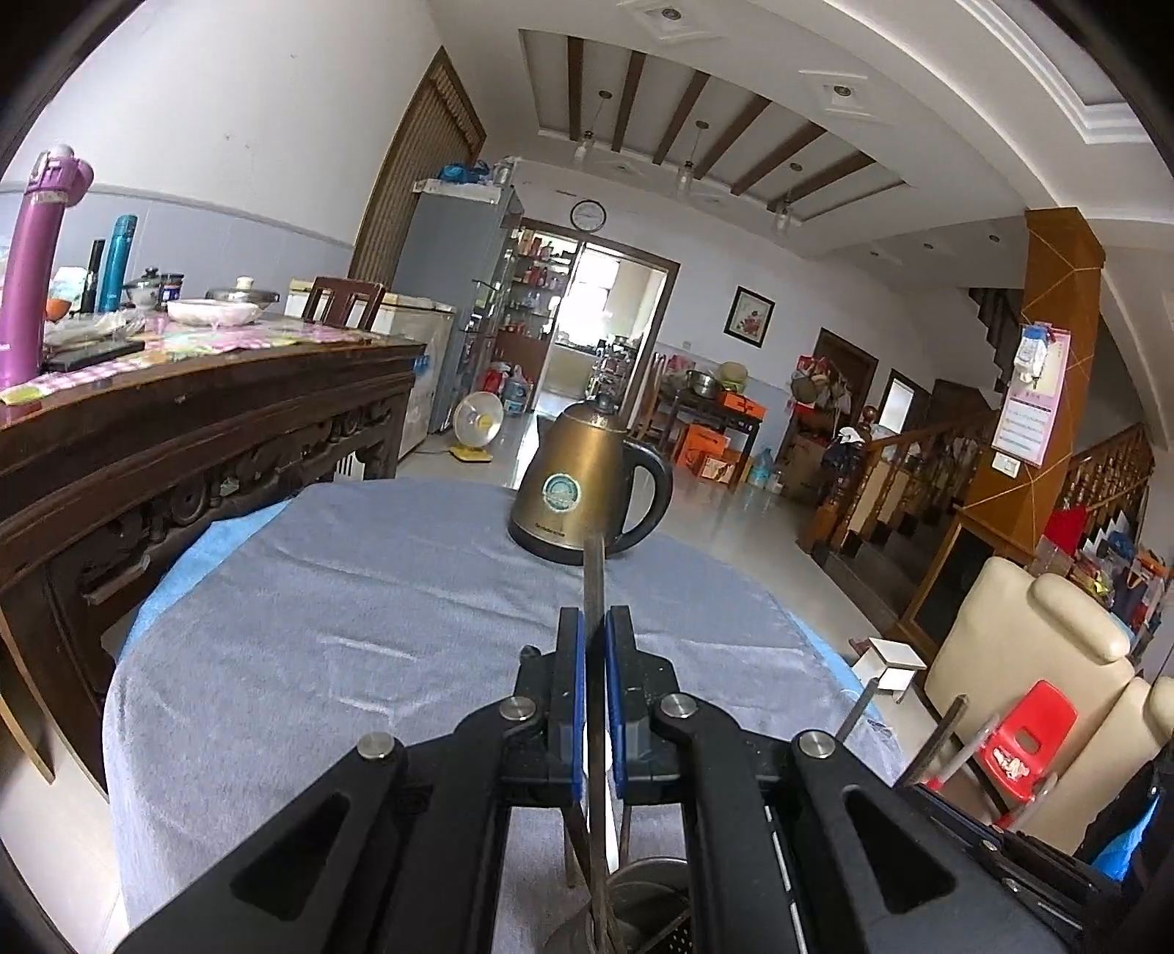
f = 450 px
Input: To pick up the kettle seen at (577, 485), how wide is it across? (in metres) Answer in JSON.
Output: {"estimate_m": 0.22}
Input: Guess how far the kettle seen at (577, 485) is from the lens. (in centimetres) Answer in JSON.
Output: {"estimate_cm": 61}
